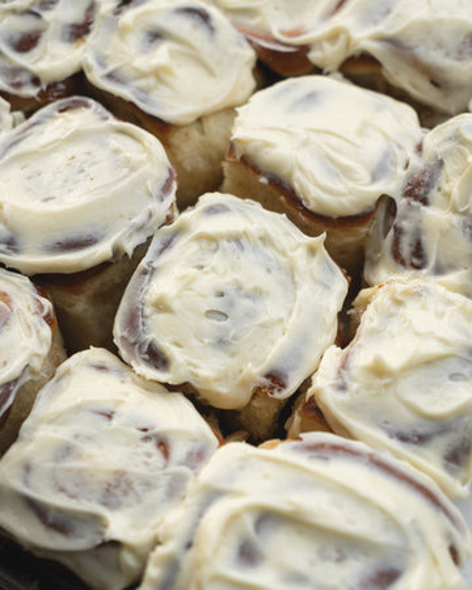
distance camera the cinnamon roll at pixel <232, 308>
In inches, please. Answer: 15.8 in.
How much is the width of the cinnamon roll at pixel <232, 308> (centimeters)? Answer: 7.5 cm.
